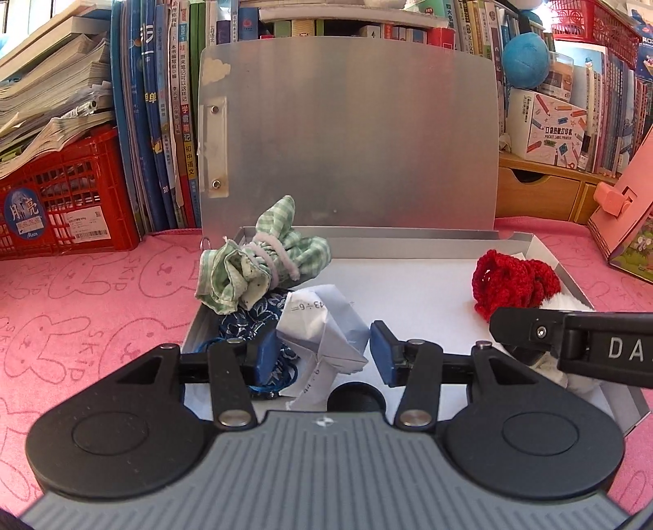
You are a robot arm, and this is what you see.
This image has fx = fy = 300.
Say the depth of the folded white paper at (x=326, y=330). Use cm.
12.5 cm
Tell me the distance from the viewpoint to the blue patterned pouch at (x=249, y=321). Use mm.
170 mm
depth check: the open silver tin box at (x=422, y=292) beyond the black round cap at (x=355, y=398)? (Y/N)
Y
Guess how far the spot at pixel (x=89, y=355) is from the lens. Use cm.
17.0 cm
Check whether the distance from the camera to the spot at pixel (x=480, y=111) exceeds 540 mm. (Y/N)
N
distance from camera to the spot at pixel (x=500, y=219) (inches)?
13.4 in
